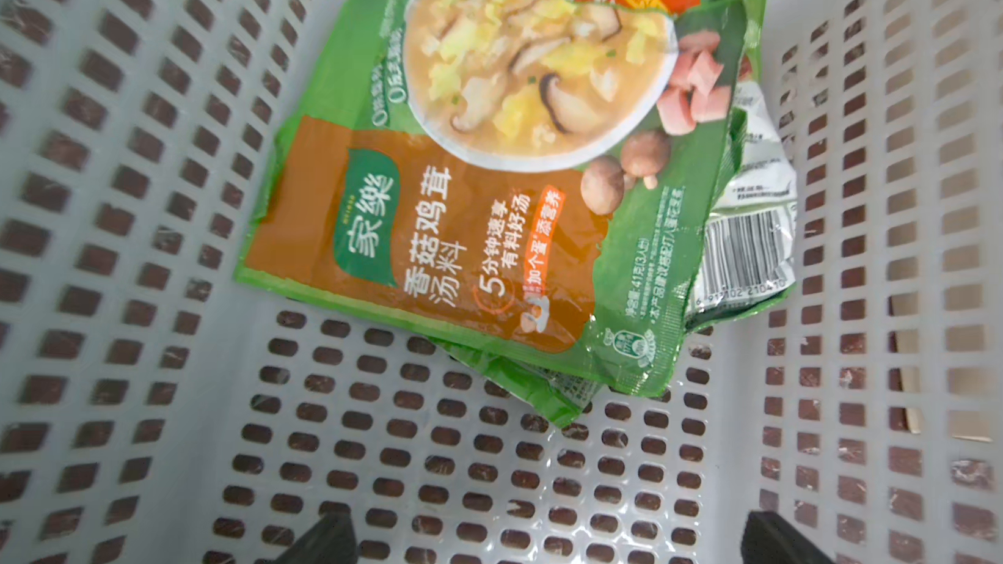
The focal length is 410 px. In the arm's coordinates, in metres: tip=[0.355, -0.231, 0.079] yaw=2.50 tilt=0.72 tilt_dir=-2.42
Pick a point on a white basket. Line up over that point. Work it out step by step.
White basket: pixel (180, 409)
Going straight down, the gripper lands at: (521, 482)
Offset right in the picture ≈ -0.111 m
Offset up in the picture ≈ 0.025 m
Picture right, in the arm's axes = (cos(yaw), sin(yaw)) = (cos(2.50), sin(2.50)) = (-0.801, 0.598)
Picture up, in the arm's axes = (-sin(yaw), cos(yaw)) = (-0.598, -0.801)
Move = offset right × picture right + offset up × picture up = -0.111 × (-0.801, 0.598) + 0.025 × (-0.598, -0.801) = (0.074, -0.086) m
Goal = tip + move = (0.355, -0.231) + (0.074, -0.086) = (0.429, -0.317) m
Length of the move = √(0.074² + (-0.086)²) = 0.113 m
Lined up already (within 0.02 m)? 0.113 ≥ 0.02, so no
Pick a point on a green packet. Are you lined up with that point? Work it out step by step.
Green packet: pixel (494, 170)
Going straight down, the gripper lands at: (521, 482)
Offset right in the picture ≈ -0.014 m
Offset up in the picture ≈ 0.098 m
Picture right, in the arm's axes = (cos(yaw), sin(yaw)) = (cos(2.50), sin(2.50)) = (-0.801, 0.598)
Picture up, in the arm's axes = (-sin(yaw), cos(yaw)) = (-0.598, -0.801)
Move = offset right × picture right + offset up × picture up = -0.014 × (-0.801, 0.598) + 0.098 × (-0.598, -0.801) = (-0.047, -0.087) m
Goal = tip + move = (0.355, -0.231) + (-0.047, -0.087) = (0.308, -0.318) m
Length of the move = √((-0.047)² + (-0.087)²) = 0.099 m
Lined up (within 0.02 m)? 0.099 ≥ 0.02, so no
